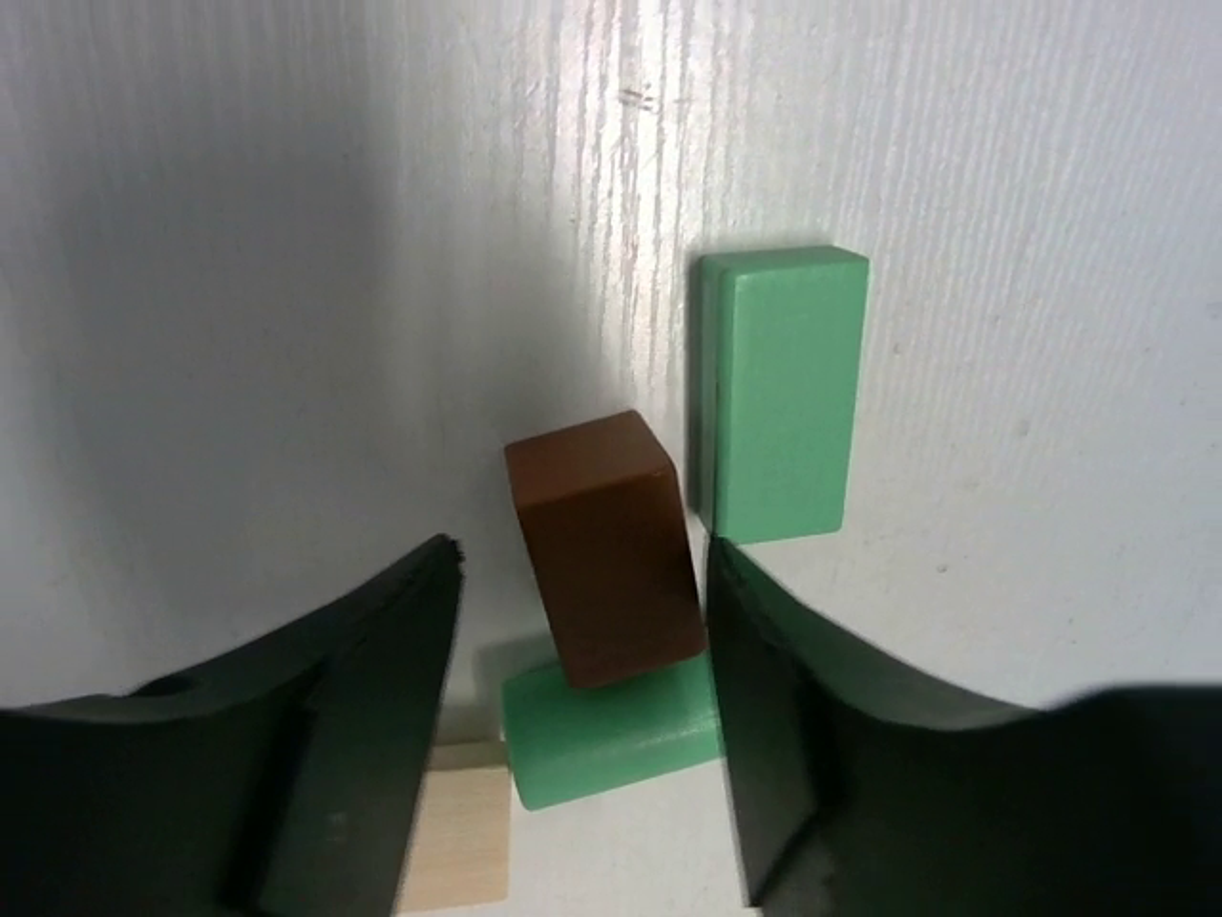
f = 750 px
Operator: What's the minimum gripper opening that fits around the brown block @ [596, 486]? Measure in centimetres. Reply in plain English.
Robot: The width of the brown block @ [596, 486] is 2.9 cm.
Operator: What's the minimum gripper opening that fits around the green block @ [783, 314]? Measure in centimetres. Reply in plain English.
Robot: The width of the green block @ [783, 314] is 3.1 cm.
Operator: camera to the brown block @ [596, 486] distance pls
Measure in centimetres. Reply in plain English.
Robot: From the viewpoint of this photo, the brown block @ [596, 486] is 13.4 cm away.
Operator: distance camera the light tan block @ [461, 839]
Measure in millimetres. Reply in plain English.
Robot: The z-distance from the camera to the light tan block @ [461, 839] is 173 mm.
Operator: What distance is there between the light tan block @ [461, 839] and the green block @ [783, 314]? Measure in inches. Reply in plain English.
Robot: The light tan block @ [461, 839] and the green block @ [783, 314] are 5.4 in apart.
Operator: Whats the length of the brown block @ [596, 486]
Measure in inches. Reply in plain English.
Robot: End to end, the brown block @ [596, 486] spans about 2.0 in.
